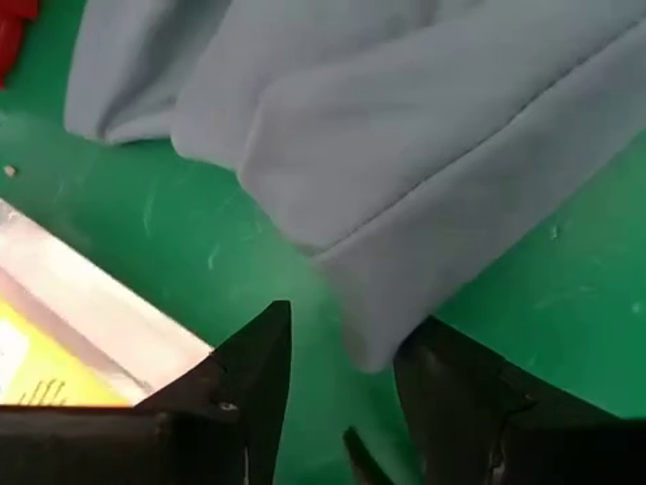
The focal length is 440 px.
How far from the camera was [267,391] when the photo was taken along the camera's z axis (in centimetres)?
7.2

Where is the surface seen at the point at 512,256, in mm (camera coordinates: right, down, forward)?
(49, 4, 117)

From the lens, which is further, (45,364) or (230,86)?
(230,86)

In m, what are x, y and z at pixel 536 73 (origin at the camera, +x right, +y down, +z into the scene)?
(0.048, -0.038, 0.102)

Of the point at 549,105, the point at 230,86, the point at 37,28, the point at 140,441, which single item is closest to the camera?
the point at 140,441

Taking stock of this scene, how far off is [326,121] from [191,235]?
0.062 m

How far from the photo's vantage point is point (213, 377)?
6.5 cm

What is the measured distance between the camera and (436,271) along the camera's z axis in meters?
0.110

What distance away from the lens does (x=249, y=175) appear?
128 millimetres

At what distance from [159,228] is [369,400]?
0.091m

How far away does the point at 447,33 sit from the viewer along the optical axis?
11.1 centimetres

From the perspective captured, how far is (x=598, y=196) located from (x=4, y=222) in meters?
0.184

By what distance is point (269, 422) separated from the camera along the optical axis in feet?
0.249

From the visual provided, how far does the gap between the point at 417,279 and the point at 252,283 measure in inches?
2.18

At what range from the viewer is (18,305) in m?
0.113

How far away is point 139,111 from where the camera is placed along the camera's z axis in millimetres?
150

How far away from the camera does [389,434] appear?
127 millimetres

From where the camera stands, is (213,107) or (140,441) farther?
(213,107)

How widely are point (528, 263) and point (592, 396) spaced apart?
36 mm

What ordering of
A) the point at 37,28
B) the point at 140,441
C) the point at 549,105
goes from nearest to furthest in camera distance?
the point at 140,441, the point at 549,105, the point at 37,28

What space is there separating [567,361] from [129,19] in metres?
0.167

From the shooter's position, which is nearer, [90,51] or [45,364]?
[45,364]

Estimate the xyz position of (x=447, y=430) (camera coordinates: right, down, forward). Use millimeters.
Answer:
(21, 32, 74)
